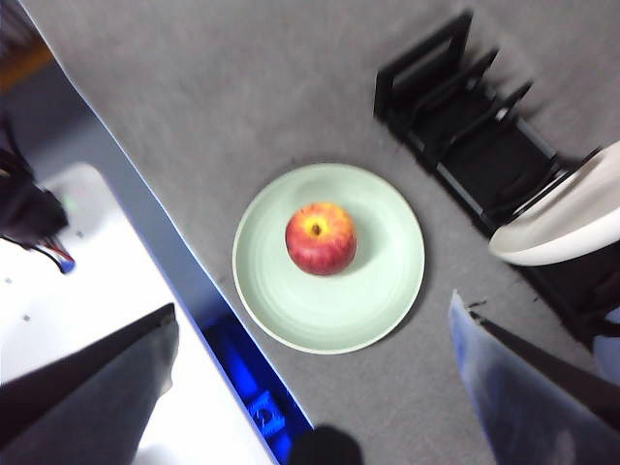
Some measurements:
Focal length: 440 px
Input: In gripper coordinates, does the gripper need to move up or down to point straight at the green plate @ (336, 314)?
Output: down
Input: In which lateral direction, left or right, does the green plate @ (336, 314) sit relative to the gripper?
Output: right
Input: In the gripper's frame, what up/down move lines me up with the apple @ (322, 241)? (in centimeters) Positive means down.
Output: 9
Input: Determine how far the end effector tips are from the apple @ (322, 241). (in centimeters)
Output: 28
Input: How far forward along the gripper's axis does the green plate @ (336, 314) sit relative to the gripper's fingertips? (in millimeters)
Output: 277
